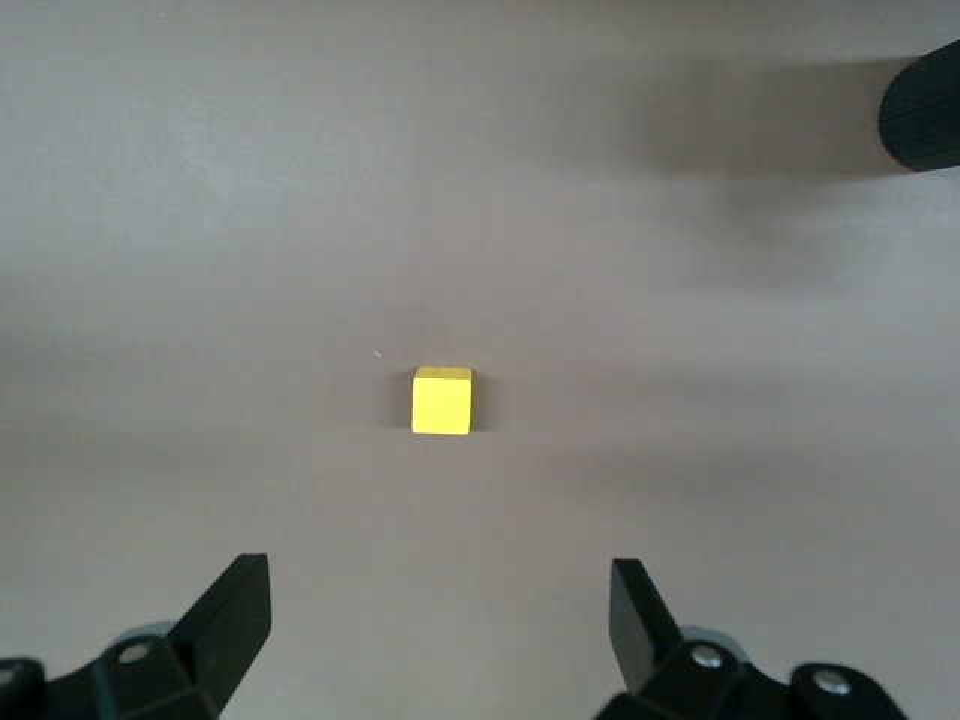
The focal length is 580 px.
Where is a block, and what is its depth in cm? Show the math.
Position in the image: (441, 389)
Edge pixels: (413, 399), (470, 401)
Apparent span = √((470 - 413)² + (401 - 399)²) = 57 px
Physical span ≈ 4.8 cm
Distance = focal length × physical span / apparent span = 580 × 4.8 / 57 = 48.8 cm
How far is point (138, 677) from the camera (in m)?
0.100
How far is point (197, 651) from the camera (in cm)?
11.3
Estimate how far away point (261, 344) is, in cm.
53.7
